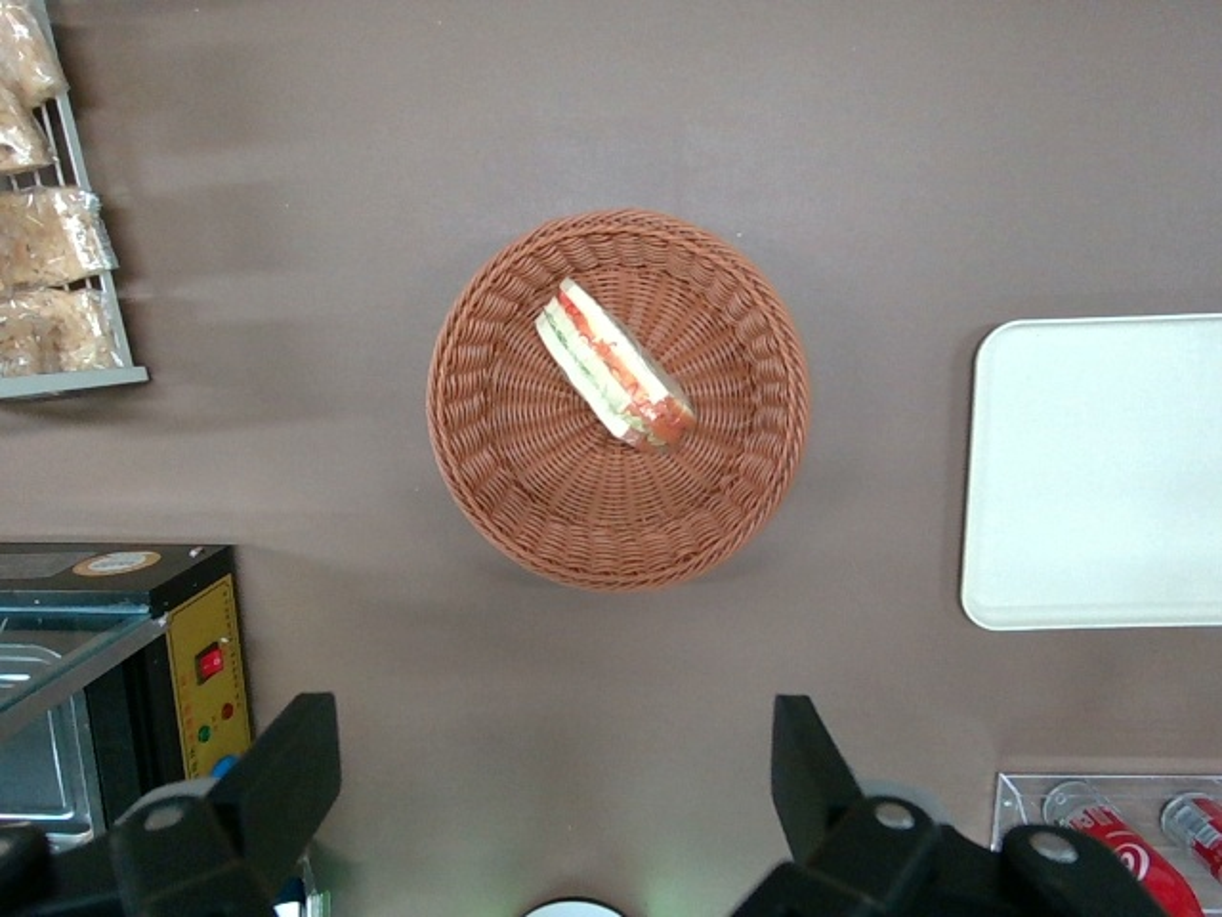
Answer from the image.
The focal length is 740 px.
Q1. Distance, the reddish-brown wicker basket @ x=592, y=511 to the tray @ x=1093, y=530?
A1. Roughly 426 mm.

Q2. For my lab report, what is the width of the reddish-brown wicker basket?
A2. Roughly 290 mm.

Q3. Range to the reddish-brown wicker basket?
A3. Roughly 629 mm.

Q4. How much distance separates the camera from the tray @ x=1093, y=530?
A4. Roughly 627 mm.

